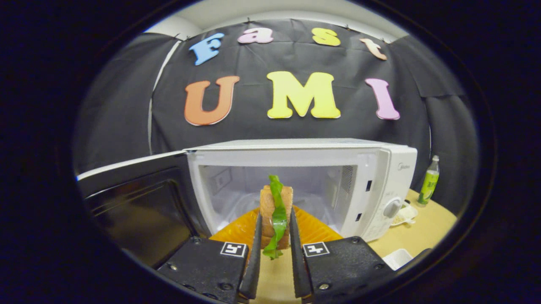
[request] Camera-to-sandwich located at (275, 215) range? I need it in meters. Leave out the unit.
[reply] 0.119
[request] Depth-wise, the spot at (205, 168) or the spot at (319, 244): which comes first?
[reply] spot at (319, 244)
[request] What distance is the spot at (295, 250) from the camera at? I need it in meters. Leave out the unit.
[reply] 0.067
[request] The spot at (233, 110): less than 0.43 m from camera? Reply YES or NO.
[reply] NO
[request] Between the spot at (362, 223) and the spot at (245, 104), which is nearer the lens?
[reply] spot at (362, 223)
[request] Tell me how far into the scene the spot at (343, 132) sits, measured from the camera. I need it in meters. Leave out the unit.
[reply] 0.548
